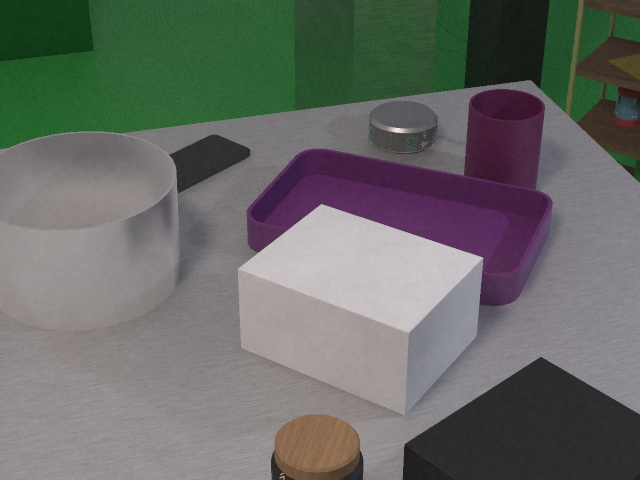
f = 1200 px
> With the gripper opened to 0.2m, will the can fit between the fingers?
yes
> Please tell me how long the box at (360,306) is. Give it in metres. A rough figure will do. Leave out the unit.
0.2
> Work out how far the tray at (414,209) is from the box at (360,306). Give it in metres. A rough figure will do. Leave out the unit.
0.3
> Width of the box at (360,306) greater than 0.1m?
yes
